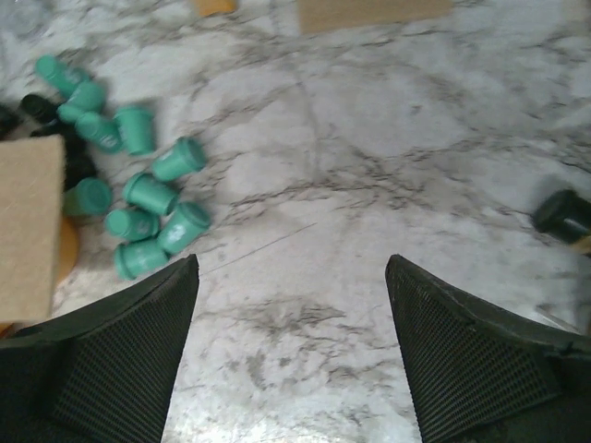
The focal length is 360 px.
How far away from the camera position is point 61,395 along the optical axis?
6.4 cm

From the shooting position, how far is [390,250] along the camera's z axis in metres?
0.328

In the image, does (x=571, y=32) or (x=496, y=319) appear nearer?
(x=496, y=319)

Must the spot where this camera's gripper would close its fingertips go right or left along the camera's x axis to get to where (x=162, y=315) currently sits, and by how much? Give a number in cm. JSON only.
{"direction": "left", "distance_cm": 3.6}

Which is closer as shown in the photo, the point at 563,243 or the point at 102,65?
the point at 563,243

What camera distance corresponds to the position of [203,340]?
1.100ft

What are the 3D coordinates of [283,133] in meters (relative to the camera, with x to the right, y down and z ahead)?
(-0.014, -0.089, 0.357)

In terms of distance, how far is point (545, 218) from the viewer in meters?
0.297

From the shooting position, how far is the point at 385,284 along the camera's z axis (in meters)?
0.324

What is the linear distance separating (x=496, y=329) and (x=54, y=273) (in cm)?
31.2

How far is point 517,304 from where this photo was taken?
309 mm

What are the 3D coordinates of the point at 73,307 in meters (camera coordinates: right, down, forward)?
(-0.222, 0.083, 0.355)

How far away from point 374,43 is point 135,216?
0.931ft

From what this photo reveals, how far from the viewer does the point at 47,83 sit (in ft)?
1.307

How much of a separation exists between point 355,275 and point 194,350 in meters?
0.164

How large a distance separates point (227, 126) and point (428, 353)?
31.6 centimetres

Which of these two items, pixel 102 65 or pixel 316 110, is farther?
pixel 102 65

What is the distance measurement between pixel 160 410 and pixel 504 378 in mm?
96

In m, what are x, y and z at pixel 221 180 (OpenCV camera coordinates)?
(-0.075, -0.043, 0.357)

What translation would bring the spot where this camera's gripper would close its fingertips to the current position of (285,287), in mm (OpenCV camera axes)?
(-5, 41, 185)

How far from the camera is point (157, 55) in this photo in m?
0.387

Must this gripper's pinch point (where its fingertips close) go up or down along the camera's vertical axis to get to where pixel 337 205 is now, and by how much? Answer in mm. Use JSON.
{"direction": "up", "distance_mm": 35}

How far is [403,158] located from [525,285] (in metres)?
0.154

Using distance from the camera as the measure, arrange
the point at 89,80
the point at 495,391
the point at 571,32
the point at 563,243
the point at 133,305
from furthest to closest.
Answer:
the point at 89,80
the point at 571,32
the point at 563,243
the point at 133,305
the point at 495,391

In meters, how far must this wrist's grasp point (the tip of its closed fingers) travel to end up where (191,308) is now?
0.039

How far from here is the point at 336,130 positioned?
0.351m

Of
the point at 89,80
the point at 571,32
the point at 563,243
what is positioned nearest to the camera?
the point at 563,243
